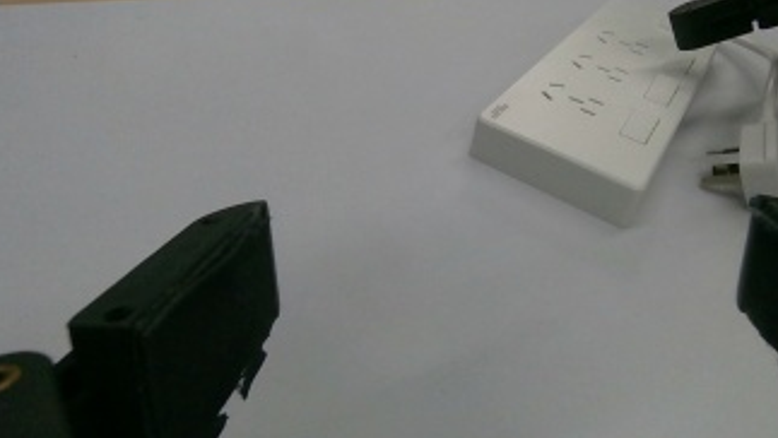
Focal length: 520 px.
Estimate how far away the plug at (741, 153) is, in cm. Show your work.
Real size ≈ 3.5 cm
Opposite edges: (741, 128), (741, 196)
Size in pixels = 196 - 128 = 68 px
Distance = focal length * real size / size in pixels = 520 * 3.5 / 68 = 26.8 cm
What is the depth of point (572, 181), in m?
0.244
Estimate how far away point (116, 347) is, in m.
0.058
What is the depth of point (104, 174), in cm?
22.9
